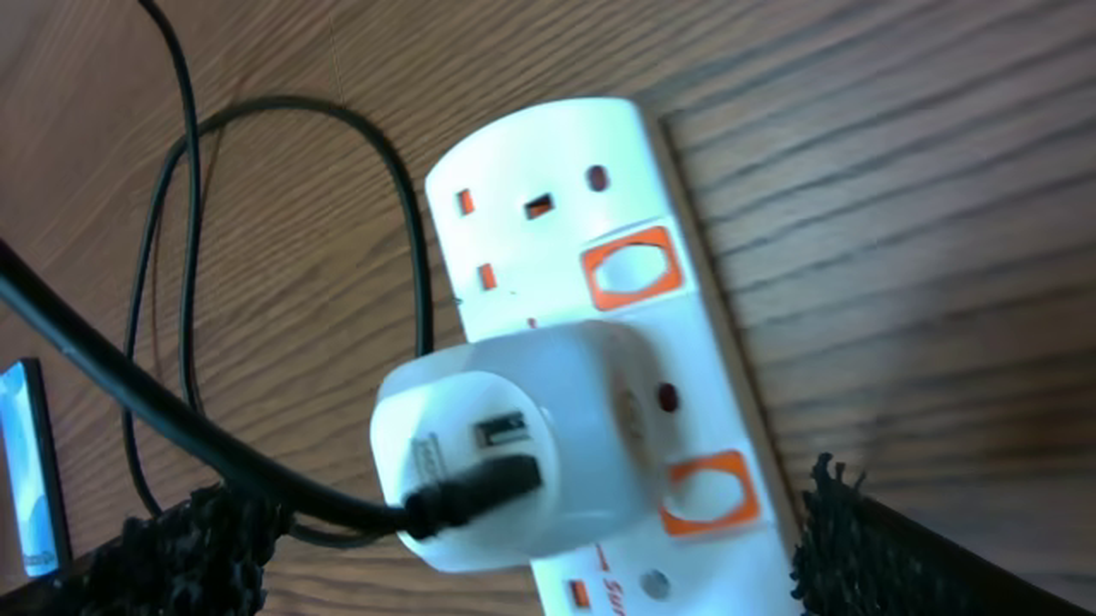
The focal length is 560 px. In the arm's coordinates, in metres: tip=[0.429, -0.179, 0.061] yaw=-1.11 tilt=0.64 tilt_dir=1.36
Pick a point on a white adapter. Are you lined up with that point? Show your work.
White adapter: at (512, 447)
Spot straight below the gripper: (568, 490)
Offset right in the image ≈ -0.013 m
Offset up in the image ≈ 0.005 m
Image right, in the arm's axes = (cos(yaw), sin(yaw)) = (cos(-1.11), sin(-1.11)) = (0.445, -0.896)
Image up, in the arm's axes = (-sin(yaw), cos(yaw)) = (0.896, 0.445)
Move = offset right * image right + offset up * image up = -0.013 * (0.445, -0.896) + 0.005 * (0.896, 0.445) = (-0.001, 0.014) m
New position = tip + move = (0.429, -0.179) + (-0.001, 0.014) = (0.428, -0.165) m
Distance to move = sqrt((-0.001)^2 + 0.014^2) = 0.014 m
Lined up (within 0.02 m)? 0.014 < 0.02, so yes
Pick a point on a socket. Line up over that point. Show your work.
Socket: at (583, 223)
Spot straight below the gripper: (568, 490)
Offset right in the image ≈ -0.014 m (measured parallel to the ground, though from here the point appears right of the landing spot)
Offset up in the image ≈ 0.053 m
Image right, in the arm's axes = (cos(yaw), sin(yaw)) = (cos(-1.11), sin(-1.11)) = (0.445, -0.896)
Image up, in the arm's axes = (-sin(yaw), cos(yaw)) = (0.896, 0.445)
Move = offset right * image right + offset up * image up = -0.014 * (0.445, -0.896) + 0.053 * (0.896, 0.445) = (0.041, 0.036) m
New position = tip + move = (0.429, -0.179) + (0.041, 0.036) = (0.470, -0.143) m
Distance to move = sqrt(0.041^2 + 0.036^2) = 0.055 m
Lined up before moving (within 0.02 m)? 0.055 >= 0.02, so no
